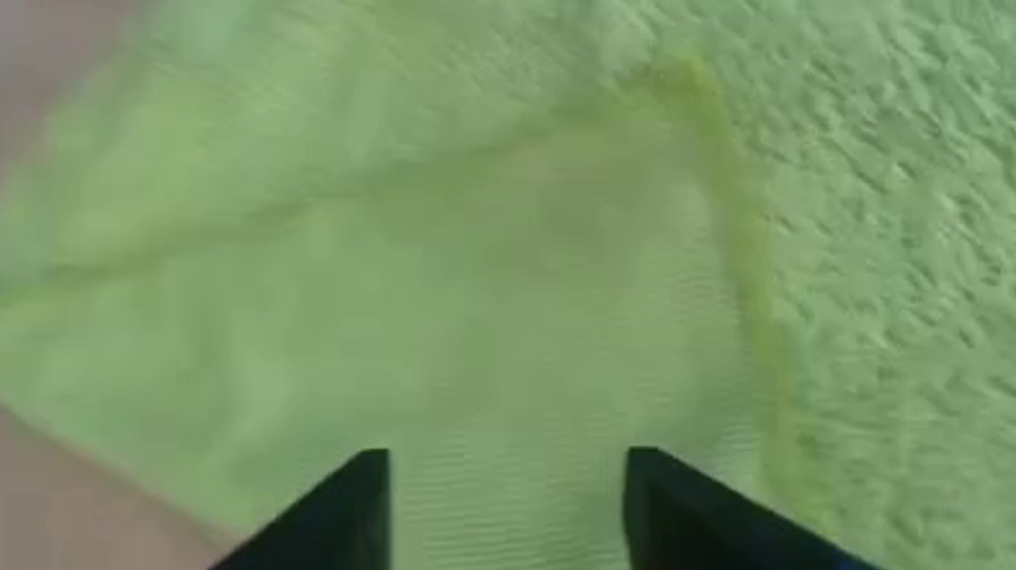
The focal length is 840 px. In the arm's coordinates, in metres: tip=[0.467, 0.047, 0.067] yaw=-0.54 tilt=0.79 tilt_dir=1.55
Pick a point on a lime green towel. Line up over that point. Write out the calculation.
Lime green towel: pixel (375, 223)
Where the gripper would land: (638, 527)
Offset right in the picture ~ -0.058 m
Offset up in the picture ~ 0.075 m
Picture right, in the arm's axes = (cos(yaw), sin(yaw)) = (cos(-0.54), sin(-0.54)) = (0.858, -0.514)
Picture up, in the arm's axes = (-sin(yaw), cos(yaw)) = (0.514, 0.858)
Move = offset right * picture right + offset up * picture up = -0.058 * (0.858, -0.514) + 0.075 * (0.514, 0.858) = (-0.011, 0.094) m
Goal = tip + move = (0.467, 0.047) + (-0.011, 0.094) = (0.456, 0.141) m
Length of the move = sqrt((-0.011)**2 + 0.094**2) = 0.095 m
Lined up to begin with (within 0.02 m)? 0.095 >= 0.02, so no
